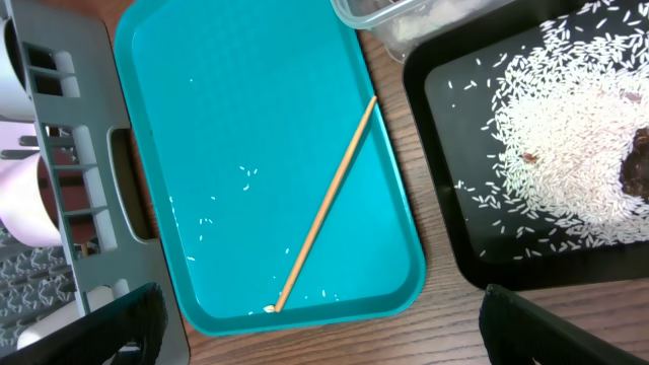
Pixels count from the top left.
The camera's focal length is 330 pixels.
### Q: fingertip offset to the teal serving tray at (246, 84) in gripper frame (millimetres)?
Left 82 millimeters; up 19 millimeters; forward 290 millimeters.

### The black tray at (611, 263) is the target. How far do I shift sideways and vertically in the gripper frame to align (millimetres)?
Right 199 millimeters; down 73 millimeters.

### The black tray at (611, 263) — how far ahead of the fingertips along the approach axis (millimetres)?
110 millimeters.

